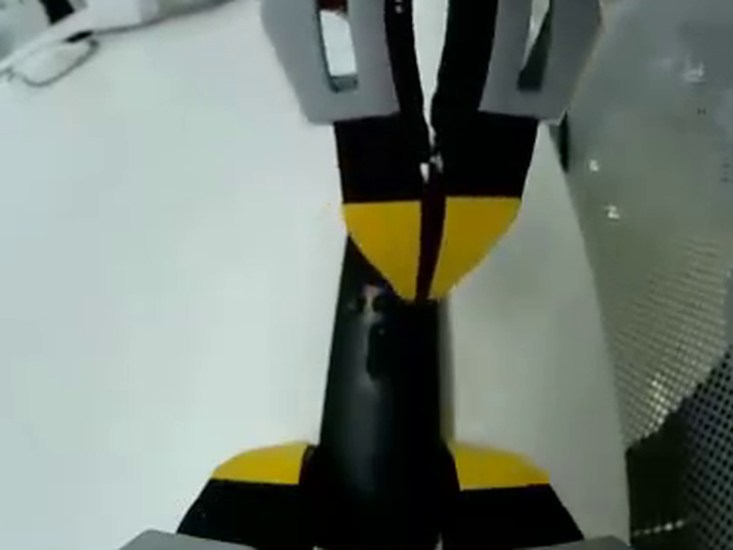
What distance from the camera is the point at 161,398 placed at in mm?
144

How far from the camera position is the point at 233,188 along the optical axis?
21.8 centimetres

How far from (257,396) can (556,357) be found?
11.3 cm

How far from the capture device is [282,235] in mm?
194

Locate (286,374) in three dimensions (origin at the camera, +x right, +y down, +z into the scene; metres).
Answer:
(-0.030, 0.037, 0.150)

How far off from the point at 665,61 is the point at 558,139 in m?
0.09

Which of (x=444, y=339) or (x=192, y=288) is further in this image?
(x=192, y=288)

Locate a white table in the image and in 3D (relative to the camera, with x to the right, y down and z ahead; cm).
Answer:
(90, 320), at (-13.3, 2.5, 16.8)

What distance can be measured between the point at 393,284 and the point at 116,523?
0.449ft

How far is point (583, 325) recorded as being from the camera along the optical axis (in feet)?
0.50

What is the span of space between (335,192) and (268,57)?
217 mm

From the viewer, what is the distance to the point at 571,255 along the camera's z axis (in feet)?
0.58

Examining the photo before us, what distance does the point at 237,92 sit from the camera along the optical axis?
296 mm

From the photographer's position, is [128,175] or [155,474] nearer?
[155,474]

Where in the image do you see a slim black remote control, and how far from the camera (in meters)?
[378,398], 0.131 meters

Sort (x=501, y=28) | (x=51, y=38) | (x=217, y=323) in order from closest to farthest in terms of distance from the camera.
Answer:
(x=501, y=28), (x=217, y=323), (x=51, y=38)

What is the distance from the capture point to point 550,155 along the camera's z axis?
0.729 feet

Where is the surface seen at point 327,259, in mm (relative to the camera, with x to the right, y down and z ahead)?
(-17, -7, 184)

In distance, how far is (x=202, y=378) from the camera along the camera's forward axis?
15.0 cm
